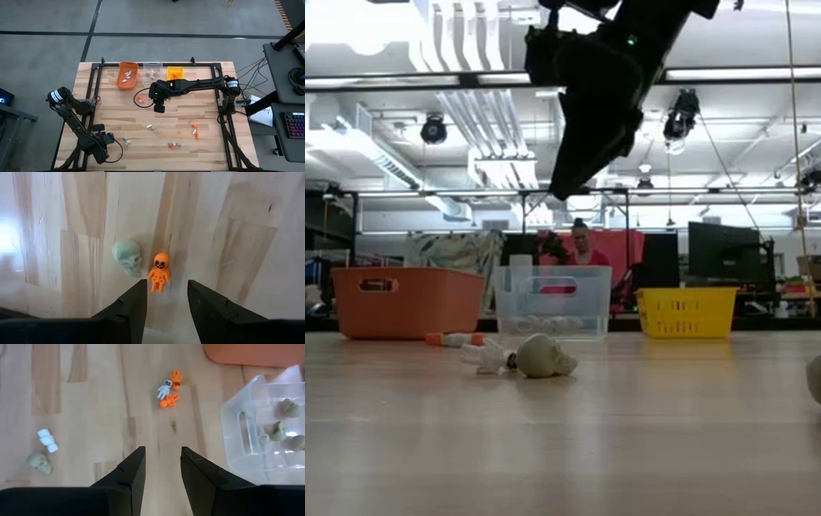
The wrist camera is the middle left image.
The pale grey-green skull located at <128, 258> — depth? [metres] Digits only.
0.127
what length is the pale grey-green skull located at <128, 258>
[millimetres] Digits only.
31
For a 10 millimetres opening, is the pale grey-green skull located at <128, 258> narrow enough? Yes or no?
No.
